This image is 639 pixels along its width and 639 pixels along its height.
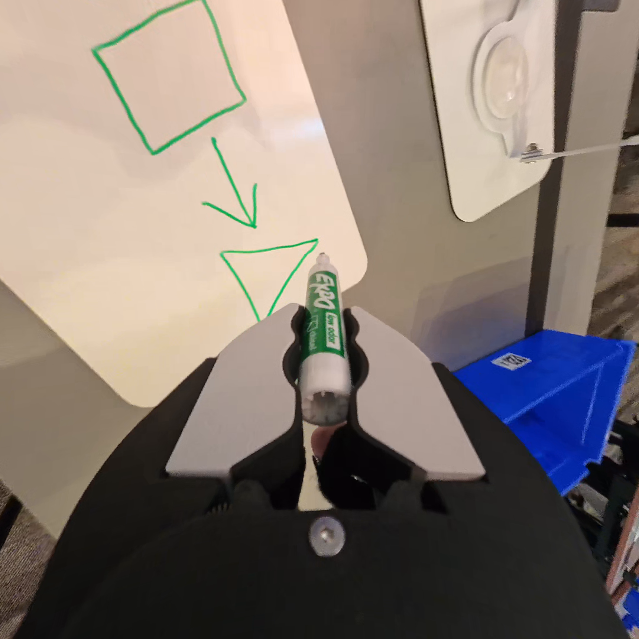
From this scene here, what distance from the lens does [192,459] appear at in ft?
0.213

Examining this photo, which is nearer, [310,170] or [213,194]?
[213,194]

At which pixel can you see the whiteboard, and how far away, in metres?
(67, 221), 0.181 metres

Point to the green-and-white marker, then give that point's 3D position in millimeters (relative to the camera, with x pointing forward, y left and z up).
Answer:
[323, 337], at (104, -2, -7)

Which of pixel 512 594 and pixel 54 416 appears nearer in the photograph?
pixel 512 594

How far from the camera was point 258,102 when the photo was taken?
0.209 meters

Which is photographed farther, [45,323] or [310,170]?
[310,170]

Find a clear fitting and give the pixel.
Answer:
[499, 87]

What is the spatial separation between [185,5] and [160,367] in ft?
0.738

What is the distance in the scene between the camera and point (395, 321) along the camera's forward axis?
1.047 feet

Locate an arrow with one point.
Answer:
(237, 195)

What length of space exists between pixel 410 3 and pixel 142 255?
0.280m

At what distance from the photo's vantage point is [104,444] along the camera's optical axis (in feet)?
0.726

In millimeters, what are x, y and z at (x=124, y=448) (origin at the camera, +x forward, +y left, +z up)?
(68, 44, -29)

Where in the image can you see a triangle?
(268,272)

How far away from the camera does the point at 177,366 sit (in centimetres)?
23.0

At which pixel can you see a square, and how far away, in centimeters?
(168, 75), 18.5 centimeters

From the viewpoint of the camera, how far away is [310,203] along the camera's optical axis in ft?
0.800

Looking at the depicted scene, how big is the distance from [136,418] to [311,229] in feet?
0.656

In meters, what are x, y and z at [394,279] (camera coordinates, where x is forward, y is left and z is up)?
(0.303, -0.077, 0.040)

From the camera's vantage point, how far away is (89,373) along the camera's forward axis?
206 mm

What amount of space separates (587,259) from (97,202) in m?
0.626

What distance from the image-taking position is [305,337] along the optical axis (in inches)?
4.33
